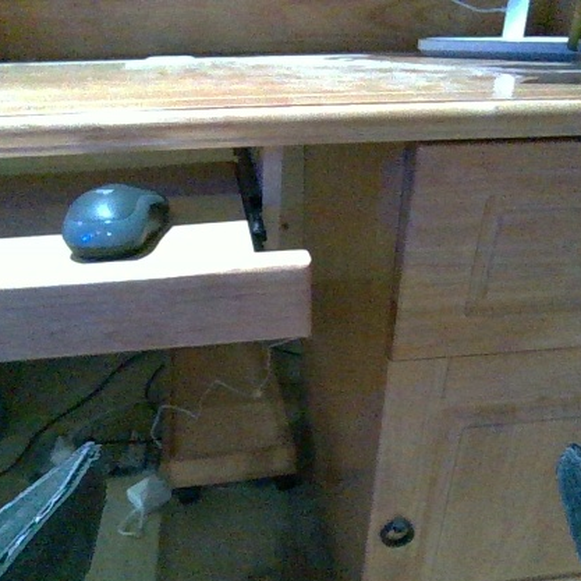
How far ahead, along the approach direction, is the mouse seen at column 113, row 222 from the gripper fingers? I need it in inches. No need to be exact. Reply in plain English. Measured along the approach axis, the fingertips are short of the mouse seen at column 113, row 222 by 9 inches.
